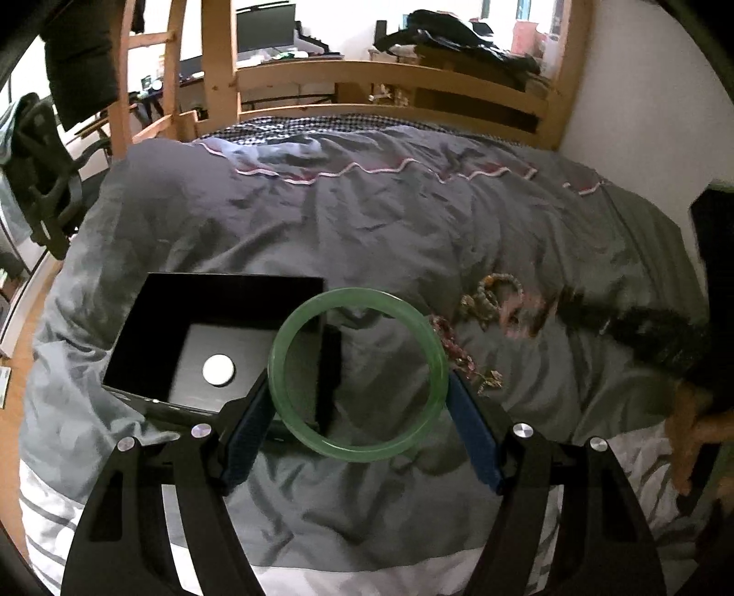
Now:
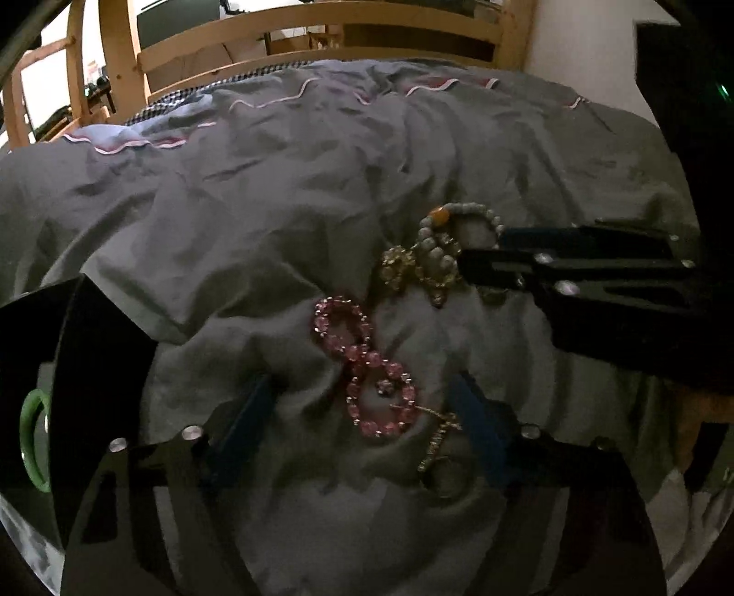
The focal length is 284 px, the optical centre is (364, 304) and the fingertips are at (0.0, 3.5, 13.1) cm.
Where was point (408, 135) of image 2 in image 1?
[475, 222]
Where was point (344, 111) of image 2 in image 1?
[435, 196]
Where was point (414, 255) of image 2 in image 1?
[474, 301]
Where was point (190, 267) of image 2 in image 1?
[360, 287]
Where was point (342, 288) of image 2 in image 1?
[443, 313]
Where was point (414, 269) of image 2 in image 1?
[473, 308]
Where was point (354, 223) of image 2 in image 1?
[450, 280]
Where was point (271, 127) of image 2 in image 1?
[388, 198]
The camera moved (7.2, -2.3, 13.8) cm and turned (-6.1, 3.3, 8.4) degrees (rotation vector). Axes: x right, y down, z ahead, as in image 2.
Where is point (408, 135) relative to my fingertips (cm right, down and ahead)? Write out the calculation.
Match in image 1: (475, 222)
Lens distortion: too large to triangulate
Estimated depth ≈ 20.9 cm
Right of the camera ≈ 3.8 cm
Down from the camera ≈ -14.5 cm
From the fingertips = (right, down, depth) − fingertips = (3.8, -14.5, 20.9) − (0.0, 3.5, 13.1) = (3.8, -18.0, 7.8) cm
Between the fingers? no
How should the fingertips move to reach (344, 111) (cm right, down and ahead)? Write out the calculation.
Match in image 1: (435, 196)
Lens distortion: too large to triangulate
Estimated depth ≈ 21.8 cm
Right of the camera ≈ -1.8 cm
Down from the camera ≈ -17.9 cm
From the fingertips = (right, down, depth) − fingertips = (-1.8, -17.9, 21.8) − (0.0, 3.5, 13.1) = (-1.8, -21.4, 8.7) cm
Between the fingers? no
